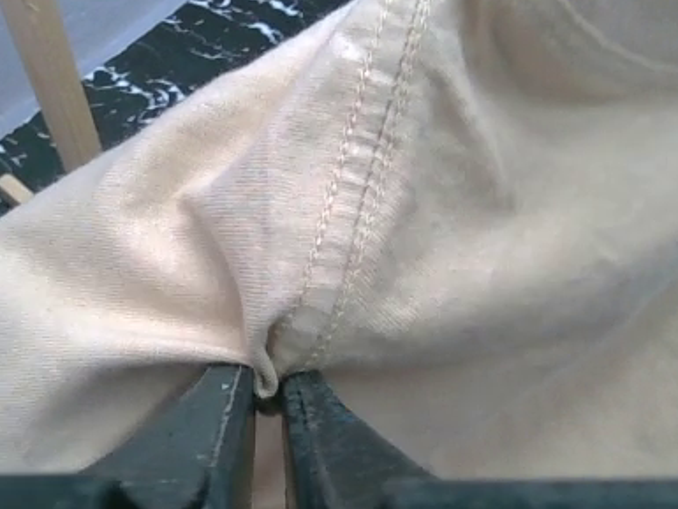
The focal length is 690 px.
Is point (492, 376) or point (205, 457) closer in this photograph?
point (205, 457)

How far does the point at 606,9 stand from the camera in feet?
0.420

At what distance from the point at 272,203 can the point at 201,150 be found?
20 millimetres

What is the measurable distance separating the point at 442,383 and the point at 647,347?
0.235 feet

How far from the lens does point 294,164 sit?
0.403ft

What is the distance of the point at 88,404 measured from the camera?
0.414 feet

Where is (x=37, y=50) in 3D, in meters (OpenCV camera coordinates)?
(-0.118, -0.080, 0.263)

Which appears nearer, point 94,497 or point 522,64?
point 94,497

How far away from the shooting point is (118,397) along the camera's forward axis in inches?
5.02

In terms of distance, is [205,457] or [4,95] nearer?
[205,457]

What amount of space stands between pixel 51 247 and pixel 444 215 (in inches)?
3.00

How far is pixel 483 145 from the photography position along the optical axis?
0.132 meters

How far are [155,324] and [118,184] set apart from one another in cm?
2.8

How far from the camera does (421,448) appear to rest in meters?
0.172

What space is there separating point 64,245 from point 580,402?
141 mm

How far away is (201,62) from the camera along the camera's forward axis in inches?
23.28

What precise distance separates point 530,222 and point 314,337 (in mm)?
52

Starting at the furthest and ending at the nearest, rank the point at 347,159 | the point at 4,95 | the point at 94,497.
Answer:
the point at 4,95, the point at 347,159, the point at 94,497

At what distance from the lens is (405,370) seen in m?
0.147

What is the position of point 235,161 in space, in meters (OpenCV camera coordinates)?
(-0.020, -0.017, 0.129)

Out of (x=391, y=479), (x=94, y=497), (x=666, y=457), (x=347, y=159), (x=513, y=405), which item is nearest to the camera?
(x=94, y=497)

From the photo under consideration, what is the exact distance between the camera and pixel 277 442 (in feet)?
0.449

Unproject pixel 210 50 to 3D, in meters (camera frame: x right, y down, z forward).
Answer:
(-0.112, -0.178, 0.600)
